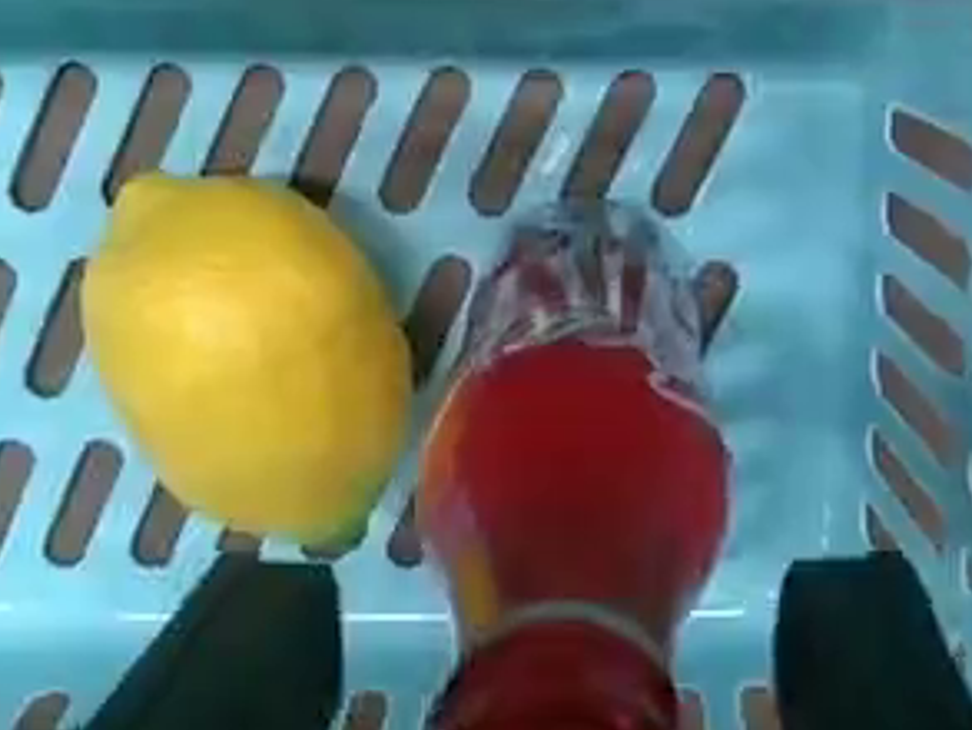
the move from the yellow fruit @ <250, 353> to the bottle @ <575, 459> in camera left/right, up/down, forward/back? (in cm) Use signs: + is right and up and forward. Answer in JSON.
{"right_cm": 6.9, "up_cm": -0.7, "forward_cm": -6.8}
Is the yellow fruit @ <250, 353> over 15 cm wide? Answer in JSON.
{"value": false}
